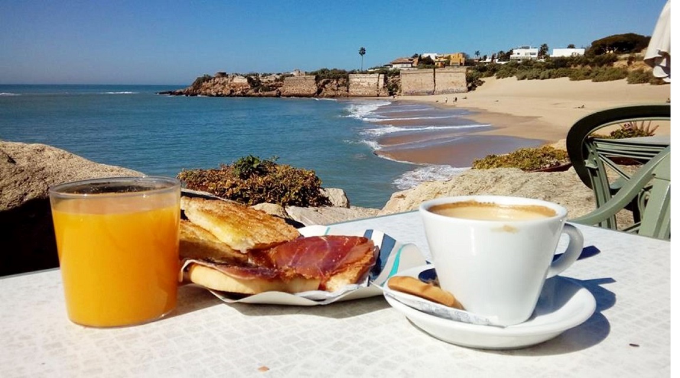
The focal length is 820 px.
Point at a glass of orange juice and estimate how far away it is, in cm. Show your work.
Pixel: (117, 248)
Endpoints: (116, 178), (119, 325)
Size in pixels = √((119 - 116)² + (325 - 178)²) = 147 px
Actual size ≈ 10.3 cm
Distance = focal length × actual size / size in pixels = 820 × 10.3 / 147 = 57.5 cm
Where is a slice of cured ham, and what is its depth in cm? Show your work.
Pixel: (292, 266)
Endpoints: (189, 279), (374, 256)
Size in pixels = √((374 - 189)² + (279 - 256)²) = 186 px
Actual size ≈ 14.1 cm
Distance = focal length × actual size / size in pixels = 820 × 14.1 / 186 = 62.2 cm
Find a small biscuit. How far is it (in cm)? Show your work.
Pixel: (423, 290)
Endpoints: (389, 279), (462, 306)
Size in pixels = √((462 - 389)² + (306 - 279)²) = 78 px
Actual size ≈ 5.4 cm
Distance = focal length × actual size / size in pixels = 820 × 5.4 / 78 = 56.8 cm
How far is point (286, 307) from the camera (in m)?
0.61
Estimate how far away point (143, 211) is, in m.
0.57
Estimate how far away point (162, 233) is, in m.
0.58
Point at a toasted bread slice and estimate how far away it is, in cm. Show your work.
Pixel: (246, 279)
Endpoints: (185, 274), (318, 286)
Size in pixels = √((318 - 185)² + (286 - 274)²) = 134 px
Actual size ≈ 9.7 cm
Distance = focal length × actual size / size in pixels = 820 × 9.7 / 134 = 59.4 cm
